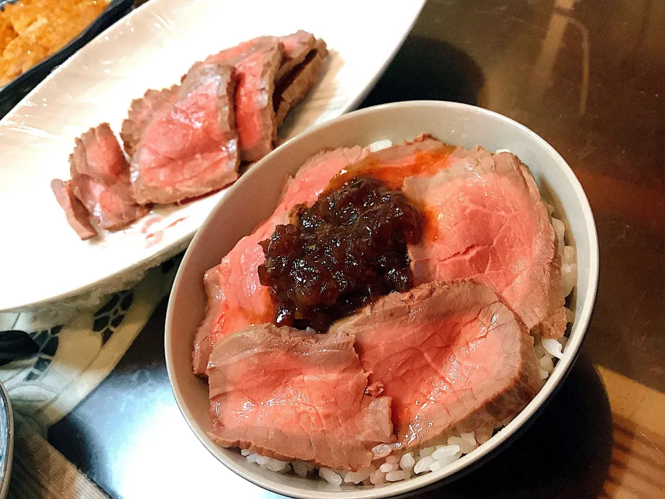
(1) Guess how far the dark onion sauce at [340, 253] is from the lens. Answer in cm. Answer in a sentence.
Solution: I'd estimate 22.3 centimetres.
